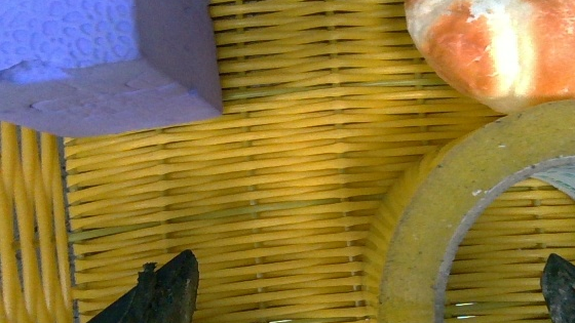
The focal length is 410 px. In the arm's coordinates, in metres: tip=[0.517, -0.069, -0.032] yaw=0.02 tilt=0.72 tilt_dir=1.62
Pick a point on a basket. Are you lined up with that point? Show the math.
Basket: pixel (272, 187)
Spot straight below the gripper: (366, 267)
Error right in the image ≈ -0.032 m
Error up in the image ≈ 0.031 m
Image right, in the arm's axes = (cos(yaw), sin(yaw)) = (cos(0.02), sin(0.02)) = (1.000, 0.020)
Image up, in the arm's axes = (-sin(yaw), cos(yaw)) = (-0.020, 1.000)
Move = error right × image right + error up × image up = -0.032 × (1.000, 0.020) + 0.031 × (-0.020, 1.000) = (-0.033, 0.030) m
New position = tip + move = (0.517, -0.069) + (-0.033, 0.030) = (0.484, -0.039) m
Length of the move = √((-0.033)² + 0.030²) = 0.045 m
Lined up (within 0.02 m)? 0.045 ≥ 0.02, so no
